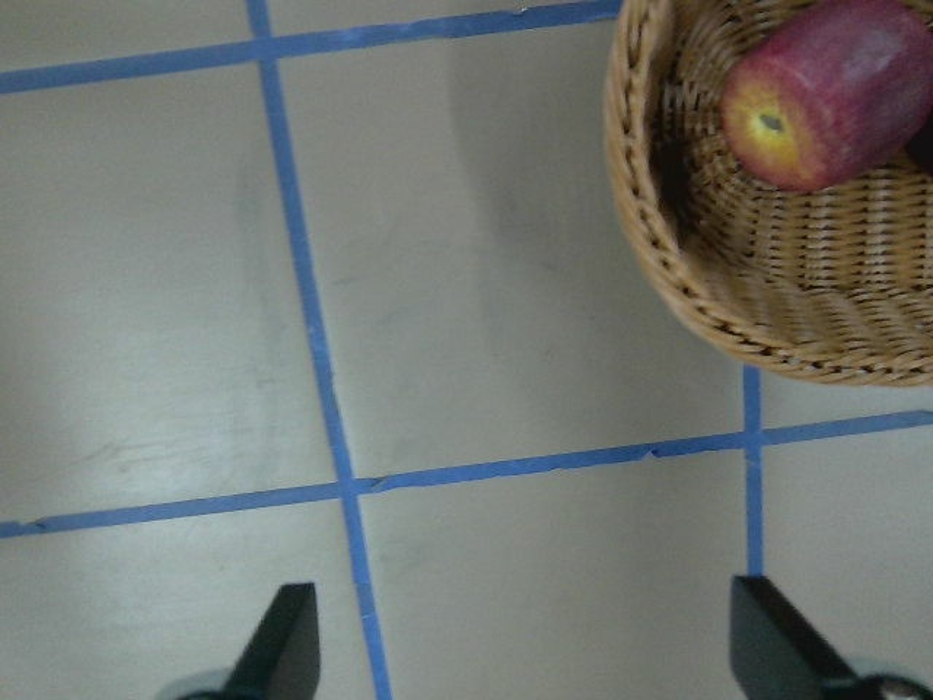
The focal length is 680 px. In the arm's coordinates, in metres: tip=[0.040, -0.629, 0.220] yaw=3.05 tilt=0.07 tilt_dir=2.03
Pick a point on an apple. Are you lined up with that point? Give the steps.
Apple: at (831, 95)
Where the gripper would land: (478, 388)
Error right in the image: about 0.145 m
Error up in the image: about 0.138 m
Image right, in the arm's axes = (cos(yaw), sin(yaw)) = (cos(3.05), sin(3.05)) = (-0.996, 0.091)
Image up, in the arm's axes = (-sin(yaw), cos(yaw)) = (-0.091, -0.996)
Move = error right * image right + error up * image up = 0.145 * (-0.996, 0.091) + 0.138 * (-0.091, -0.996) = (-0.157, -0.124) m
Goal = tip + move = (0.040, -0.629) + (-0.157, -0.124) = (-0.117, -0.753) m
Distance to move = sqrt((-0.157)^2 + (-0.124)^2) = 0.200 m
Lined up (within 0.02 m)? 0.200 >= 0.02, so no
